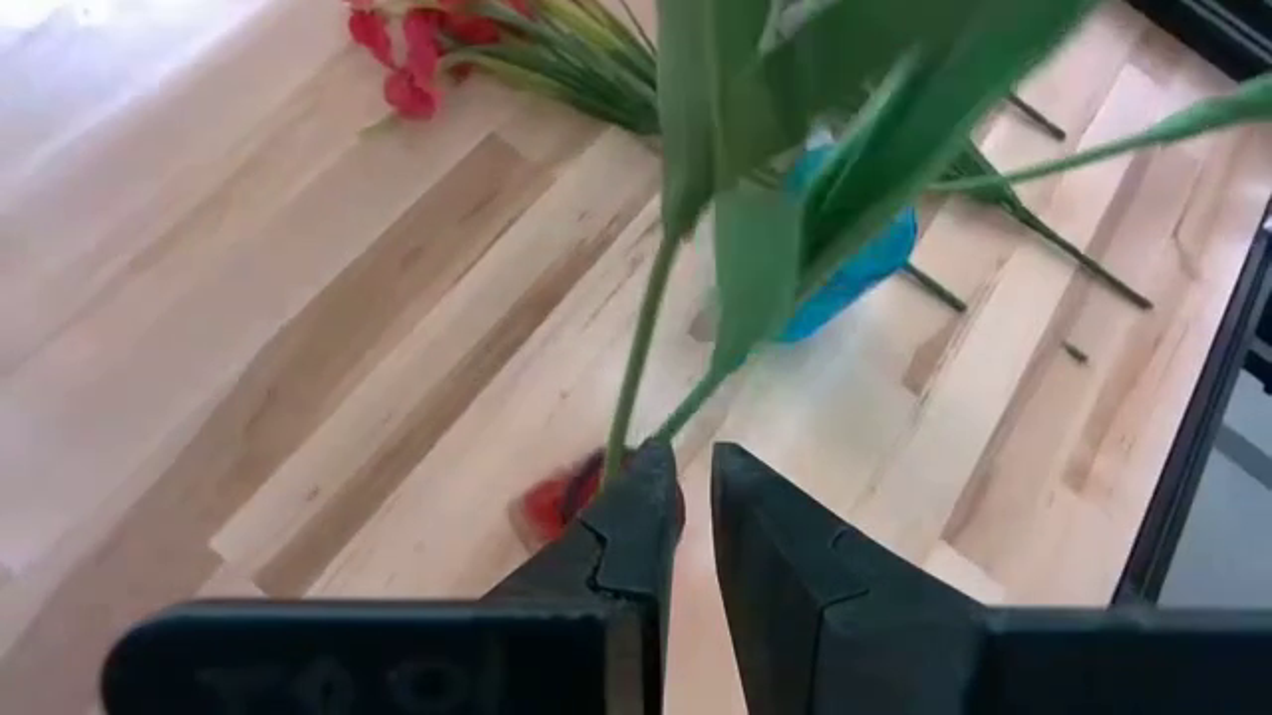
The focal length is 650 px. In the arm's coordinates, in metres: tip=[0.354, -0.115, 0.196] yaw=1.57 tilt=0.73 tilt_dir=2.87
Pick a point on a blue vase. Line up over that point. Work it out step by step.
Blue vase: at (881, 259)
Going straight down, the gripper lands at: (563, 550)
Gap right in the image ≈ 0.113 m
Gap up in the image ≈ 0.109 m
Image right, in the arm's axes = (cos(yaw), sin(yaw)) = (cos(1.57), sin(1.57)) = (0.001, 1.000)
Image up, in the arm's axes = (-sin(yaw), cos(yaw)) = (-1.000, 0.001)
Move = gap right × image right + gap up × image up = 0.113 × (0.001, 1.000) + 0.109 × (-1.000, 0.001) = (-0.109, 0.113) m
Goal = tip + move = (0.354, -0.115) + (-0.109, 0.113) = (0.245, -0.002) m
Distance to move = √((-0.109)² + 0.113²) = 0.157 m
Already lined up (within 0.02 m)? 0.157 ≥ 0.02, so no
